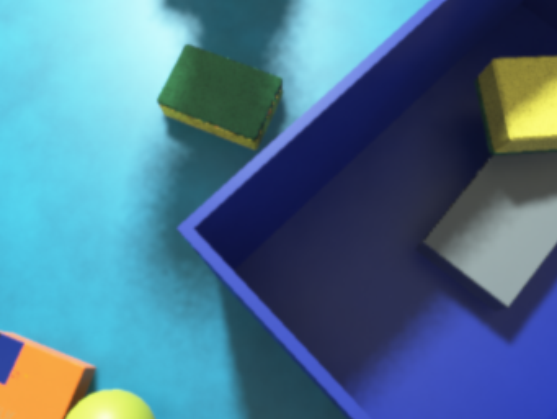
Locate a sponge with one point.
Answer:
[221,95]

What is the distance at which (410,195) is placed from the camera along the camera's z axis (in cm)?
48.3

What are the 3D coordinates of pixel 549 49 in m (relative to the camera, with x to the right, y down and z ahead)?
(0.242, -0.142, 0.518)

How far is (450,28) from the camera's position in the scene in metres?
0.403

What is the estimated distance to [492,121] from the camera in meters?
0.437

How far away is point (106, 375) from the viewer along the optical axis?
451 millimetres

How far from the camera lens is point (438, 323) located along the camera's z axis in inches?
17.87

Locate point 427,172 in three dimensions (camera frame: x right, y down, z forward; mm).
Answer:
(127, -31, 489)

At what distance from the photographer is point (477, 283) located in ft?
1.420

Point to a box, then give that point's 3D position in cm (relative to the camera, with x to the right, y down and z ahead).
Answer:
(515, 218), at (18.3, 0.7, 44.5)

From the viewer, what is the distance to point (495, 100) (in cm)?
43.1

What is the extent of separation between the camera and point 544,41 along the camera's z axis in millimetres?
520
